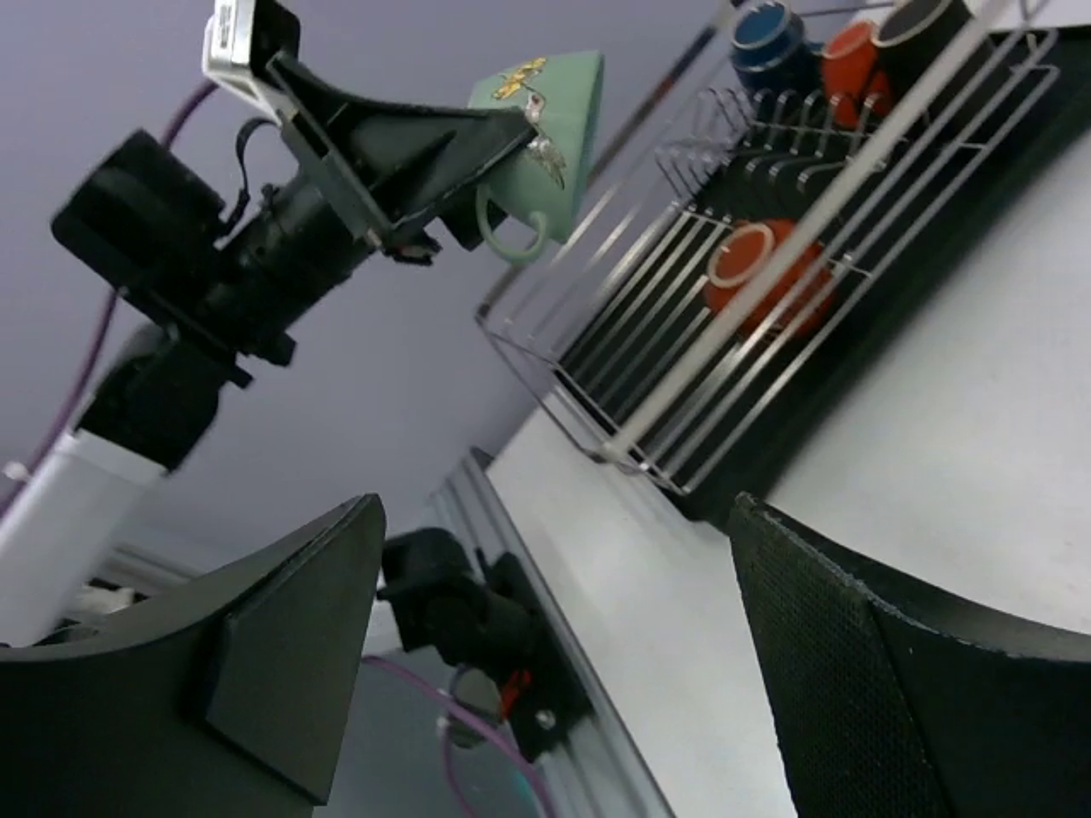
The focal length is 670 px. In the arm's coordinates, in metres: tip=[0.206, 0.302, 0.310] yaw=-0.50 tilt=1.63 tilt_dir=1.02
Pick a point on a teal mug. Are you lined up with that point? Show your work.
Teal mug: pixel (536, 186)
Where the gripper would land if lowered straight down: (996, 789)
Error right in the picture ≈ -0.029 m
Error up in the picture ≈ 0.209 m
Picture right, in the arm's axes = (cos(yaw), sin(yaw)) = (cos(-0.50), sin(-0.50)) = (0.878, -0.479)
Picture up, in the arm's axes = (-sin(yaw), cos(yaw)) = (0.479, 0.878)
Move = error right × picture right + error up × picture up = -0.029 × (0.878, -0.479) + 0.209 × (0.479, 0.878) = (0.075, 0.197) m
Goal = tip + move = (0.206, 0.302) + (0.075, 0.197) = (0.281, 0.499) m
Distance to move = √(0.075² + 0.197²) = 0.211 m
Lined up (within 0.02 m)? 0.211 ≥ 0.02, so no
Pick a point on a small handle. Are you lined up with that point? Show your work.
Small handle: pixel (483, 222)
Where the gripper would land if lowered straight down: (996, 789)
Error right in the picture ≈ -0.071 m
Error up in the picture ≈ 0.231 m
Picture right, in the arm's axes = (cos(yaw), sin(yaw)) = (cos(-0.50), sin(-0.50)) = (0.878, -0.479)
Picture up, in the arm's axes = (-sin(yaw), cos(yaw)) = (0.479, 0.878)
Move = error right × picture right + error up × picture up = -0.071 × (0.878, -0.479) + 0.231 × (0.479, 0.878) = (0.048, 0.237) m
Goal = tip + move = (0.206, 0.302) + (0.048, 0.237) = (0.254, 0.539) m
Distance to move = √(0.048² + 0.237²) = 0.242 m
Lined up (within 0.02 m)? 0.242 ≥ 0.02, so no
